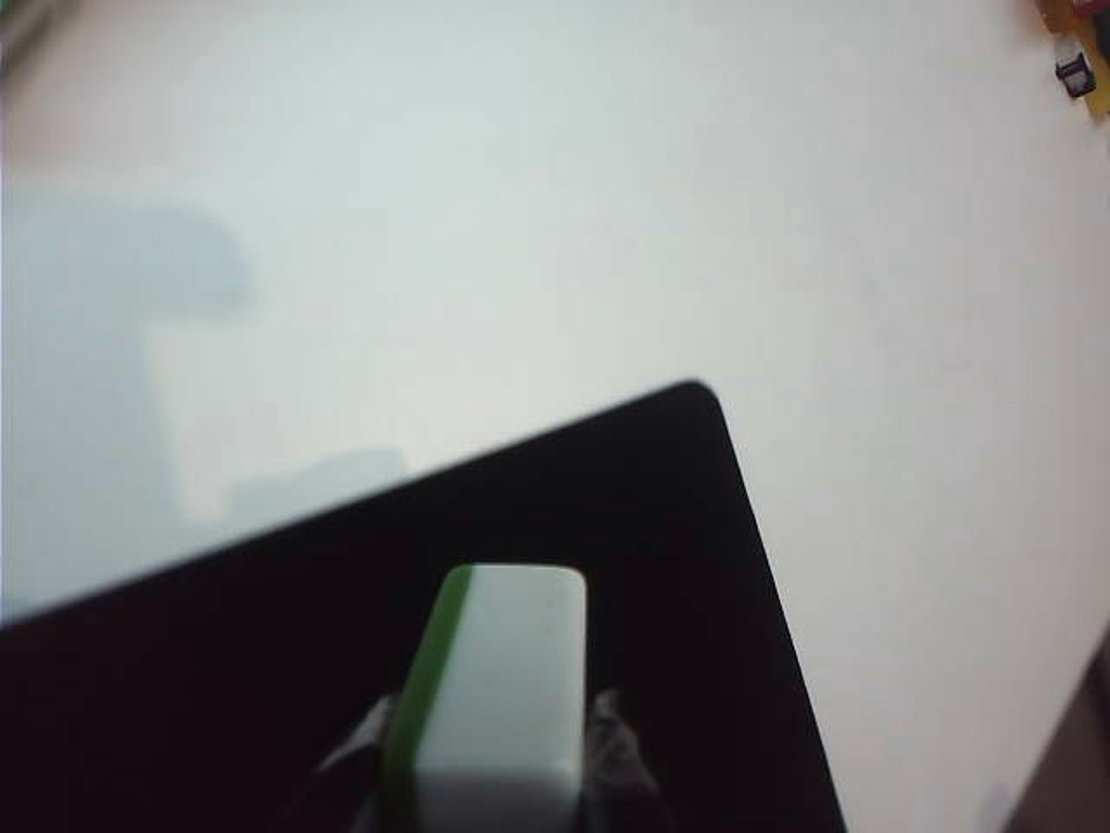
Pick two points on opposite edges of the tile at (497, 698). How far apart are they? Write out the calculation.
True size ≈ 2.2 cm
Edges: (395, 697), (584, 699)
Size in pixels = √((584 − 395)² + (699 − 697)²) = 189 px
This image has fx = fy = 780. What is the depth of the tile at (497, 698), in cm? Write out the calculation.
Distance = focal length × true size ÷ size in pixels = 780 × 2.2 ÷ 189 = 9.1 cm
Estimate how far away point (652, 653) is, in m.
0.264
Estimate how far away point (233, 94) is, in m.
0.208
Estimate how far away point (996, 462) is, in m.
0.474
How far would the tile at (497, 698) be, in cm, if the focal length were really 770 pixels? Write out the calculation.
Distance = focal length × true size ÷ size in pixels = 770 × 2.2 ÷ 189 = 9.0 cm
